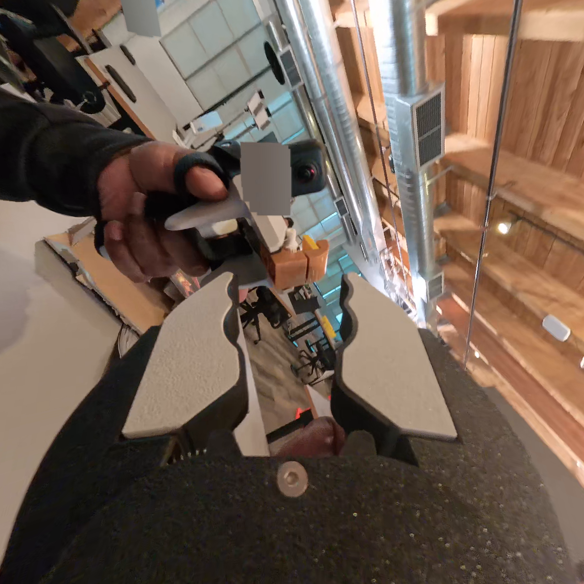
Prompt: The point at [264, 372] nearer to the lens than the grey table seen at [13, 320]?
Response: nope

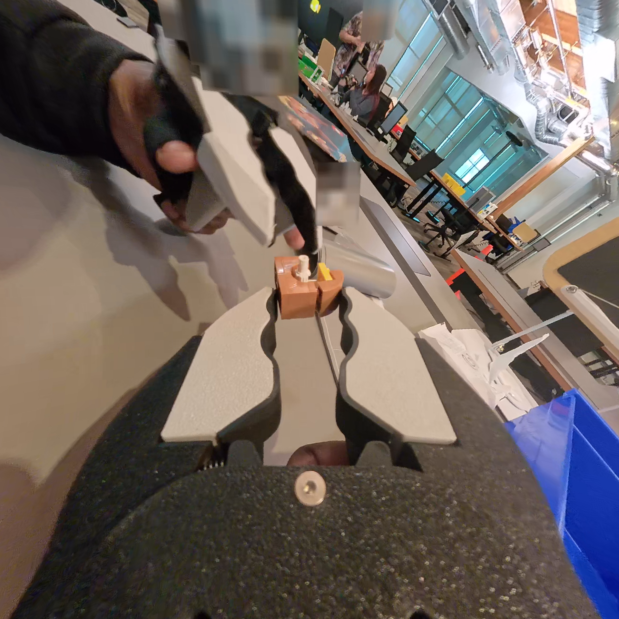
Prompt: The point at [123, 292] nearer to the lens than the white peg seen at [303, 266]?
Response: nope

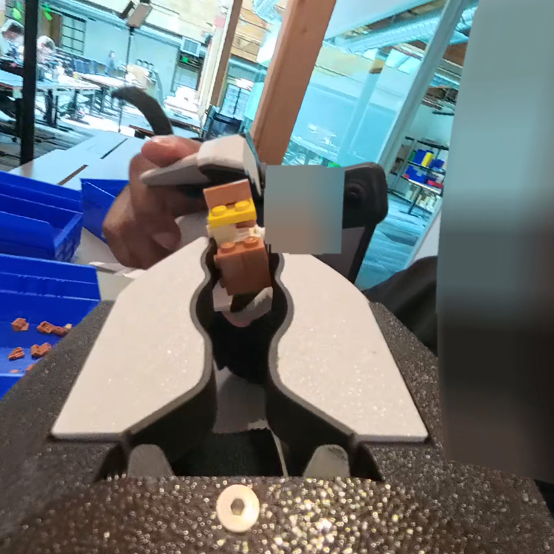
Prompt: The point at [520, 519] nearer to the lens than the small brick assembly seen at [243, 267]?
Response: yep

